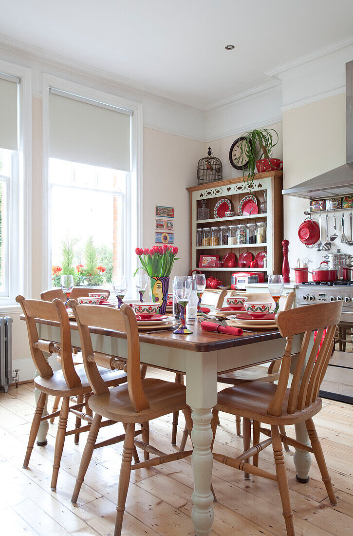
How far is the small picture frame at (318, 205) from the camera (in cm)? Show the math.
Endpoints: (309, 205), (325, 205)
Real size ≈ 15.0 cm
Size in the image = 325 - 309 = 16 px
Focal length ≈ 420 px
Depth = focal length · real size / size in the image = 420 · 15.0 / 16 = 393.8 cm
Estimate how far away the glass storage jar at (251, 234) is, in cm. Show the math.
Endpoints: (251, 222), (251, 243)
Real size ≈ 22.4 cm
Size in the image = 243 - 222 = 21 px
Depth = focal length · real size / size in the image = 420 · 22.4 / 21 = 448.0 cm
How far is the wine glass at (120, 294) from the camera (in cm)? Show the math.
Endpoints: (119, 276), (119, 309)
Real size ≈ 17.3 cm
Size in the image = 309 - 276 = 33 px
Depth = focal length · real size / size in the image = 420 · 17.3 / 33 = 220.2 cm
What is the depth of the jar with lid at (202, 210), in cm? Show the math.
Endpoints: (203, 199), (203, 220)
Real size ≈ 23.9 cm
Size in the image = 220 - 199 = 21 px
Depth = focal length · real size / size in the image = 420 · 23.9 / 21 = 478.0 cm
